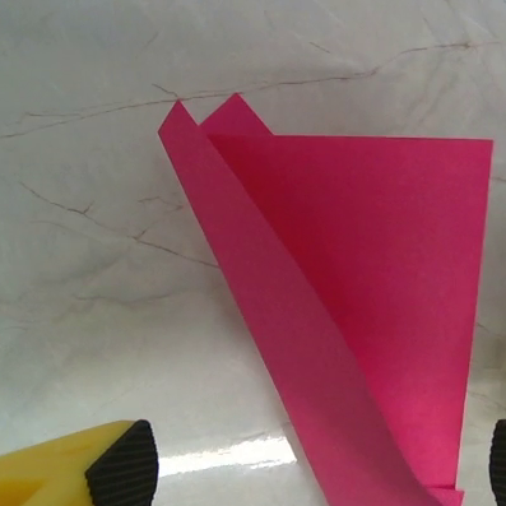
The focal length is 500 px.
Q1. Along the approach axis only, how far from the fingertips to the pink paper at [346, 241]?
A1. The approach-axis offset between the TCP and the pink paper at [346, 241] is 0.070 meters.

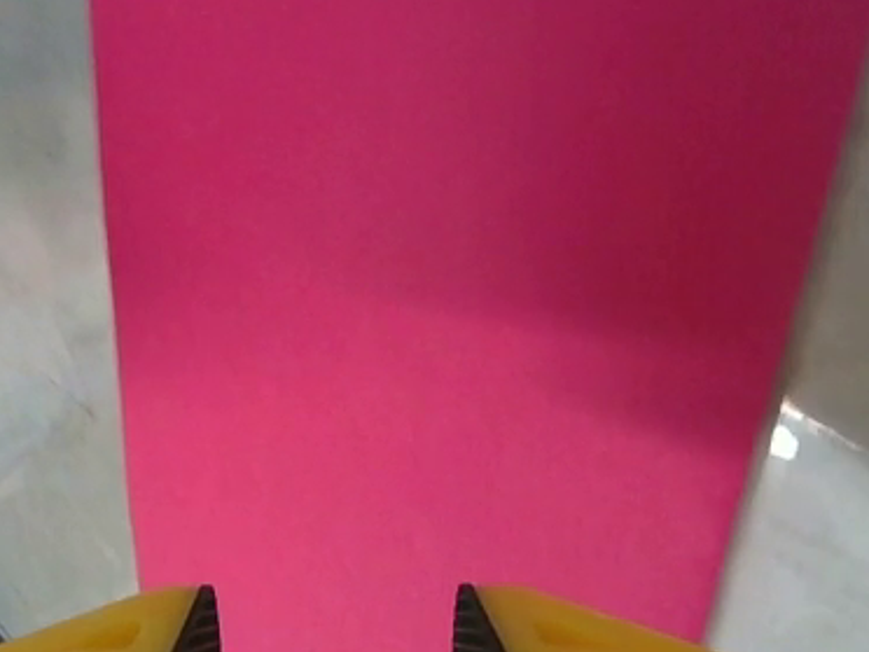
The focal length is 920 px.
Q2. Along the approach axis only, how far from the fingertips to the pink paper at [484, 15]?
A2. The approach-axis offset between the TCP and the pink paper at [484, 15] is 0.048 meters.

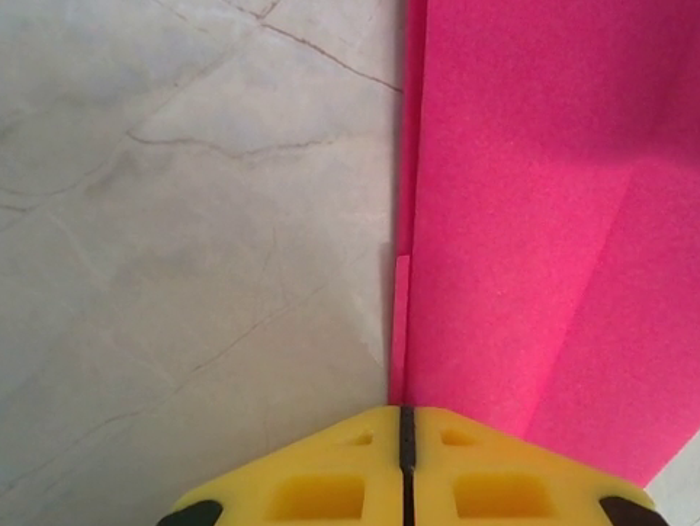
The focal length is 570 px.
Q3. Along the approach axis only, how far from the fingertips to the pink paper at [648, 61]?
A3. The approach-axis offset between the TCP and the pink paper at [648, 61] is 0.038 meters.

